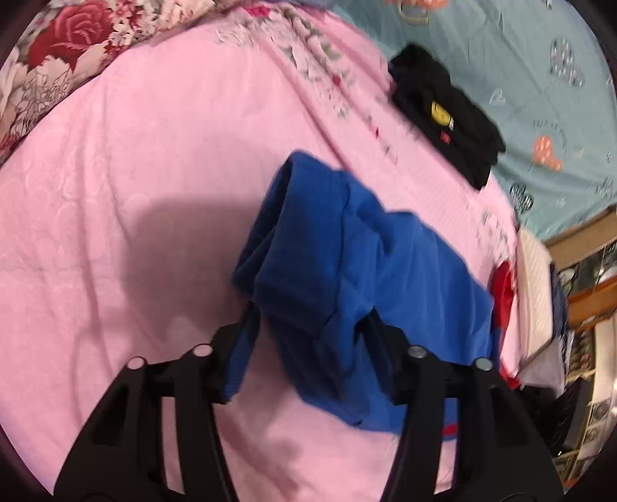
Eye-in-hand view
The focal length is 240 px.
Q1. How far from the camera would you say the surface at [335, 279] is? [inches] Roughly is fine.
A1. 4 inches

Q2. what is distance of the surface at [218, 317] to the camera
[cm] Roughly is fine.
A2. 12 centimetres

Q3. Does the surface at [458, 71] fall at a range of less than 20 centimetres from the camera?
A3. no

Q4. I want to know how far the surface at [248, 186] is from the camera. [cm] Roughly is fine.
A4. 16 centimetres

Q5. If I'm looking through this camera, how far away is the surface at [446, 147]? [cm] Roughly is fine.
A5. 31 centimetres

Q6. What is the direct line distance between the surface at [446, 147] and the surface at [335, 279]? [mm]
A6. 341 millimetres

